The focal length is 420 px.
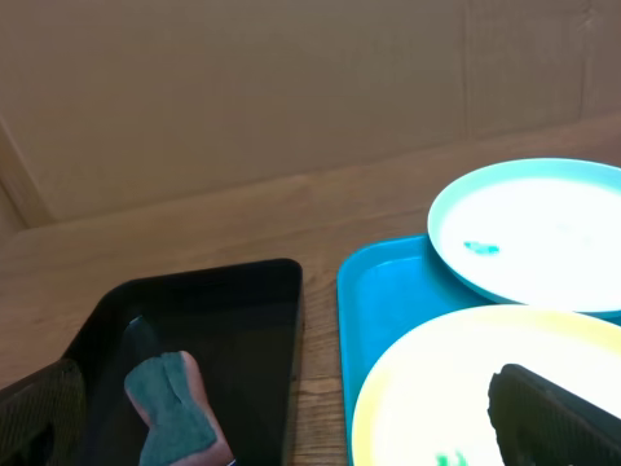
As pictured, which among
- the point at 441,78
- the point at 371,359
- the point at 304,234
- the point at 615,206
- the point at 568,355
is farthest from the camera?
the point at 441,78

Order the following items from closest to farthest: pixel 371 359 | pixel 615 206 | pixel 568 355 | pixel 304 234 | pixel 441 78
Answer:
pixel 568 355, pixel 371 359, pixel 615 206, pixel 304 234, pixel 441 78

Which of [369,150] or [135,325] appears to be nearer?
[135,325]

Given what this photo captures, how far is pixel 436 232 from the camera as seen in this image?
0.361m

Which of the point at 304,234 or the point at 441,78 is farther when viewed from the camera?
the point at 441,78

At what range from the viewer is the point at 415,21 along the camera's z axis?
1.721 ft

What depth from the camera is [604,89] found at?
56.1cm

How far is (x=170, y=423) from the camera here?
0.826ft

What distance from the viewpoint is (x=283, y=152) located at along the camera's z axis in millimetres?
615

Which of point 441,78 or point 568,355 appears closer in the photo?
point 568,355

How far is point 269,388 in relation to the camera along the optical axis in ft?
0.967

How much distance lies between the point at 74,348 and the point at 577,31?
0.647 metres

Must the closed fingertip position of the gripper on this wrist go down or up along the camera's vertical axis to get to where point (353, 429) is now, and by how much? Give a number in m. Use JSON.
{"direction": "down", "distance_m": 0.074}

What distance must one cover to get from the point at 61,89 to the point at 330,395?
0.564 m

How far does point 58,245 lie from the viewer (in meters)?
0.598

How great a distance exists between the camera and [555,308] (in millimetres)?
271

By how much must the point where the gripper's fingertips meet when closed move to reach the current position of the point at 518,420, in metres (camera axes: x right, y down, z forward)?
(0.048, 0.004, -0.008)

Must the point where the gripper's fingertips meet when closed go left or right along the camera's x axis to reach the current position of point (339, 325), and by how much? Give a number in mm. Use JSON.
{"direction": "right", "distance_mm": 27}

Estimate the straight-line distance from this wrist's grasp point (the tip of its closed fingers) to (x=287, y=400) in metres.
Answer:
0.163

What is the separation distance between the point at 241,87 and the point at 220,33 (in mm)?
72

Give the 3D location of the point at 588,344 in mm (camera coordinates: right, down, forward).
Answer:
(165, 67, 257)

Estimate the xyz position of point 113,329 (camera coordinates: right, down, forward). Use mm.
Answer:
(-175, 86, 363)

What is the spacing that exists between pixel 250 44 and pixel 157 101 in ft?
0.511

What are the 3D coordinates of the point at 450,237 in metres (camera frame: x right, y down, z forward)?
(0.120, 0.004, 0.368)

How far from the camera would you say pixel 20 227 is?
27.34 inches

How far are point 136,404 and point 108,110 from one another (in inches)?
18.26

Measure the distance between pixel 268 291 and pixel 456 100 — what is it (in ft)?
1.260
